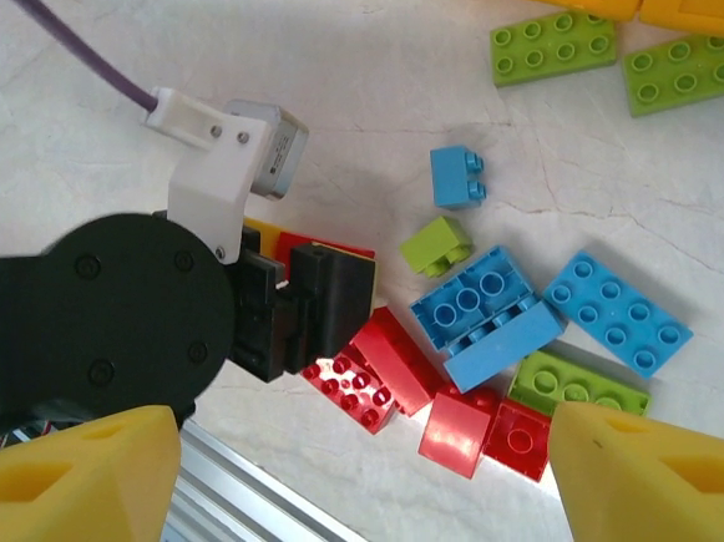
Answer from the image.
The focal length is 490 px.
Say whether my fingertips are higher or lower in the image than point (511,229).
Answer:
lower
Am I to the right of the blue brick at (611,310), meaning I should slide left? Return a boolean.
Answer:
false
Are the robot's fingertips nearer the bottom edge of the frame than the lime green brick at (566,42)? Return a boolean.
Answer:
true
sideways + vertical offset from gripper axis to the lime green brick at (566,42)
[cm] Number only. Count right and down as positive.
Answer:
[+11.2, -5.4]
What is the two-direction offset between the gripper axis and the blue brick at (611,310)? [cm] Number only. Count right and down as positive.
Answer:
[+12.6, +6.5]
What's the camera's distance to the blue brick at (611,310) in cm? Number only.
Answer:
24.4
